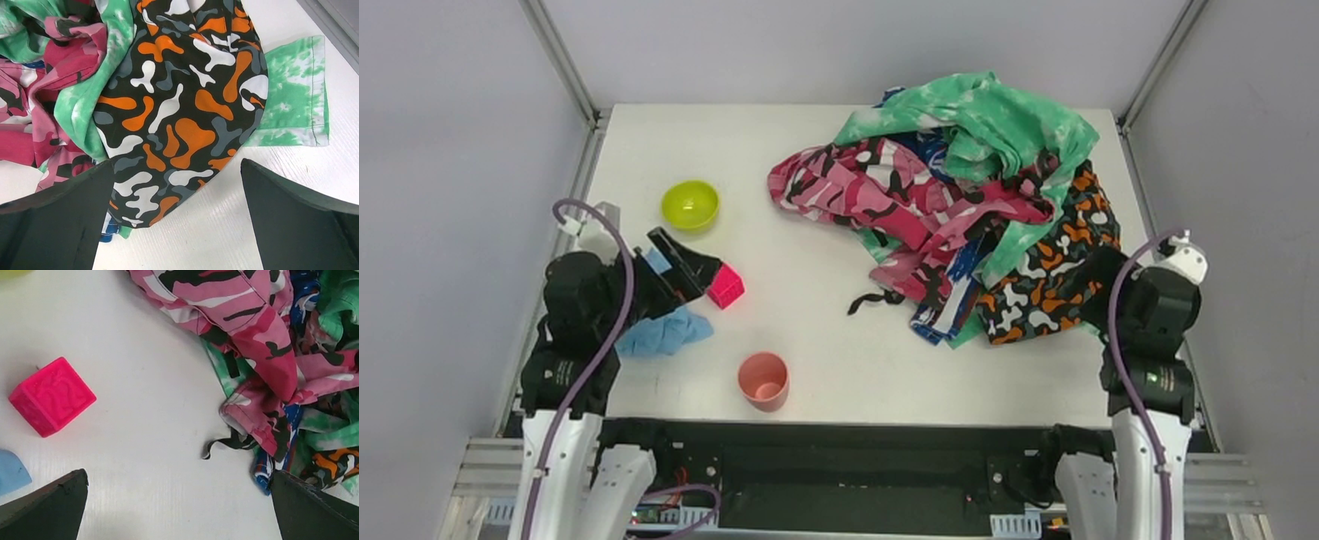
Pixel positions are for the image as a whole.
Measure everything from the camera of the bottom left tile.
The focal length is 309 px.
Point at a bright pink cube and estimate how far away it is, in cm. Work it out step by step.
Position in the image: (52, 396)
Edge pixels: (25, 419), (79, 374)
Apparent size = sqrt((79 - 25)^2 + (419 - 374)^2) = 70 px
Actual size ≈ 6.9 cm
Depth = focal length * actual size / apparent size = 309 * 6.9 / 70 = 30.5 cm
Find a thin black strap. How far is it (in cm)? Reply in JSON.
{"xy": [233, 443], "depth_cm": 48.8}
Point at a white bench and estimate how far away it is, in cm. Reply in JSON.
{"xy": [140, 443], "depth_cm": 39.0}
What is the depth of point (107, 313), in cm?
37.9
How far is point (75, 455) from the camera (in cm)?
33.5
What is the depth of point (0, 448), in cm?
29.0
